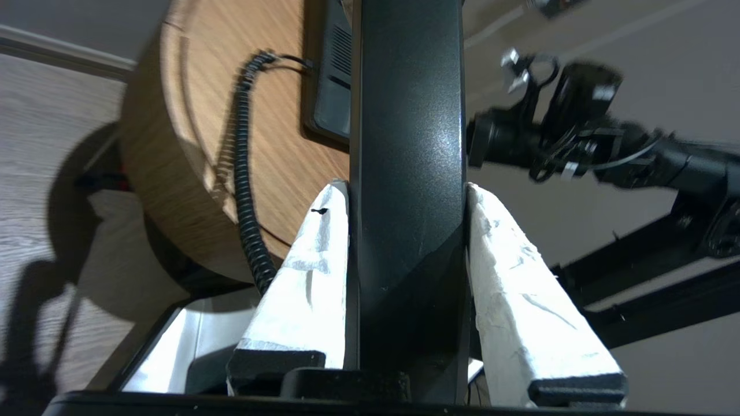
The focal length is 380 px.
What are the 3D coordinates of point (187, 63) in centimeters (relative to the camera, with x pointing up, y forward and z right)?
(14.1, 34.8, -17.6)

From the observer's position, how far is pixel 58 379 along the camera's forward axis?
68.7cm

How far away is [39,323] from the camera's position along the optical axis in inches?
26.94

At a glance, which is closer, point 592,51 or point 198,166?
point 198,166

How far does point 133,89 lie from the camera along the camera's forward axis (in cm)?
37.9

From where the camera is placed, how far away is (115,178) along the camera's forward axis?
2.623ft

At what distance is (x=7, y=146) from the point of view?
2.317 ft

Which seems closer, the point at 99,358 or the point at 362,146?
the point at 362,146

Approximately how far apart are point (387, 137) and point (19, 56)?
1005mm

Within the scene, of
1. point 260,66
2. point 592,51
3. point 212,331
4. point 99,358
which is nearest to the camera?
point 260,66

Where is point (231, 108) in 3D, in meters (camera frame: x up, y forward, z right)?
(0.105, 0.372, -0.143)

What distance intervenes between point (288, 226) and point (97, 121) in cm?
70.6

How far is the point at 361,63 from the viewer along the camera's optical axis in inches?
4.04

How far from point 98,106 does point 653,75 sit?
1256 mm

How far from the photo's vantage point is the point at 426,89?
103 mm

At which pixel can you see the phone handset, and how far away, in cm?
[408, 144], 10.1 cm

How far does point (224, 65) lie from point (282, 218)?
166 mm

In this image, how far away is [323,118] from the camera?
16.64 inches
